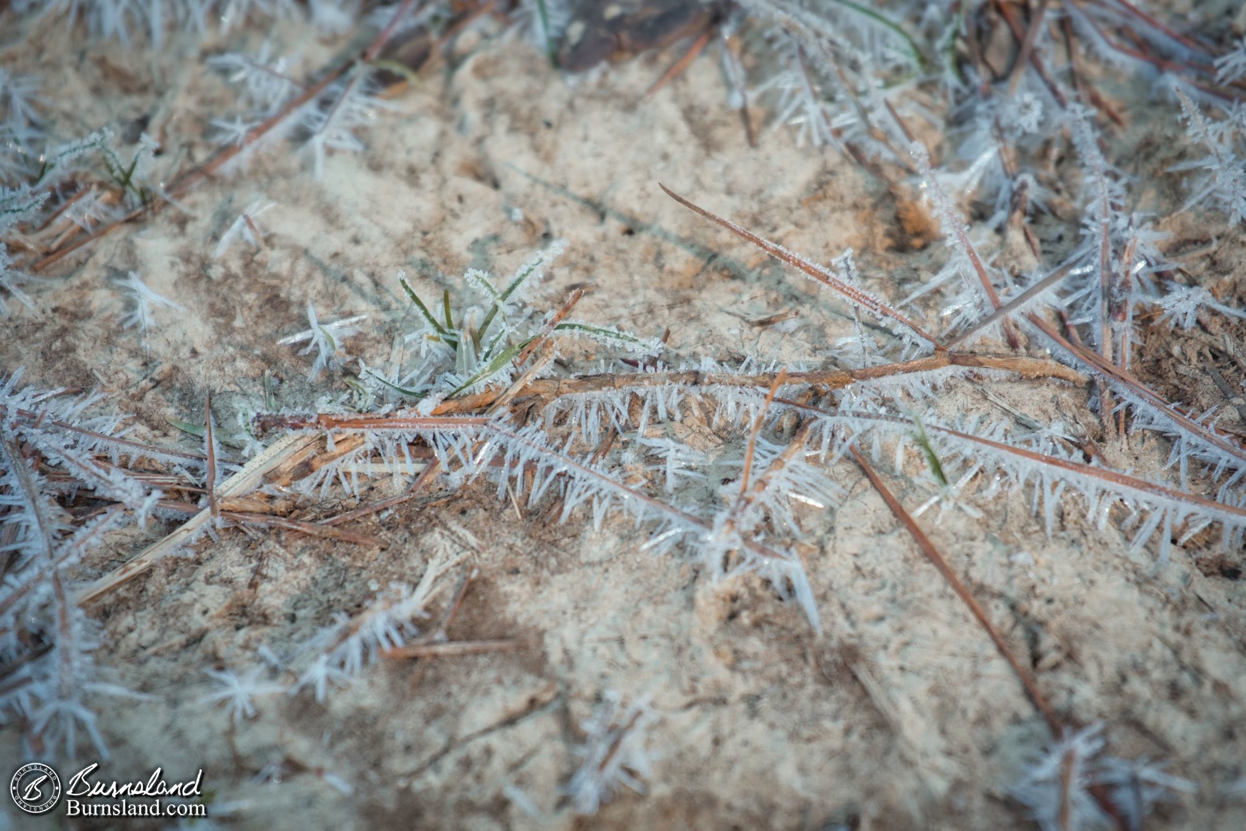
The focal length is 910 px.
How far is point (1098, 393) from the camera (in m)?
0.185
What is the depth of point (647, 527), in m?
0.170
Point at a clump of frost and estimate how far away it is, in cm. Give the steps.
Position in the image: (612, 753)
Edges: (586, 814), (642, 698)
Size in pixels = sqrt((642 - 586)^2 + (814 - 698)^2) = 129 px
Real size: about 2.0 cm
Depth = focal length * real size / size in pixels = 910 * 2.0 / 129 = 14.1 cm
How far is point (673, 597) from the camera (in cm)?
16.0
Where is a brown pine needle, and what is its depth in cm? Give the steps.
Position in the image: (958, 591)
Edges: (854, 446), (1063, 733)
Size in pixels = sqrt((1063 - 854)^2 + (733 - 446)^2) = 355 px
Real size: about 6.3 cm
Depth = focal length * real size / size in pixels = 910 * 6.3 / 355 = 16.1 cm
